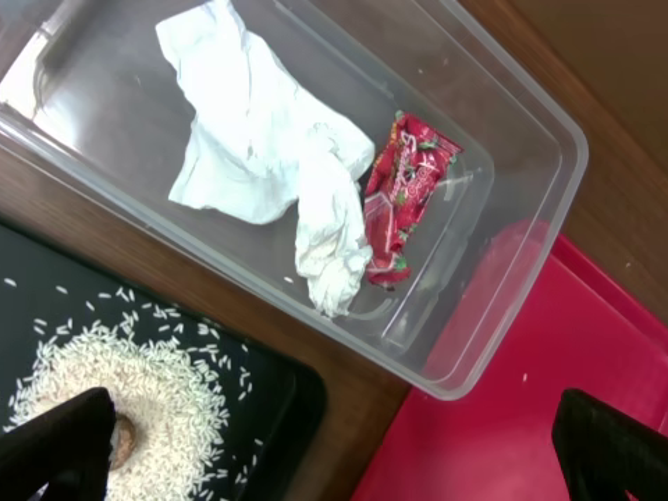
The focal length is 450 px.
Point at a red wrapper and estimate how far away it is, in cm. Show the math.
Position in the image: (405, 195)
Opposite edges: (366, 277), (430, 126)
Apparent size = √((430 - 366)² + (277 - 126)²) = 164 px
Physical size ≈ 11.9 cm
Depth = focal length × physical size / apparent size = 450 × 11.9 / 164 = 32.7 cm
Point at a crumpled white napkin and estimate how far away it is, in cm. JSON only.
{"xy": [262, 139], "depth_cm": 28.1}
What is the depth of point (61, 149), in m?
0.268
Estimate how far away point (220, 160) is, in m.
0.280
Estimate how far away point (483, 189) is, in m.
0.363
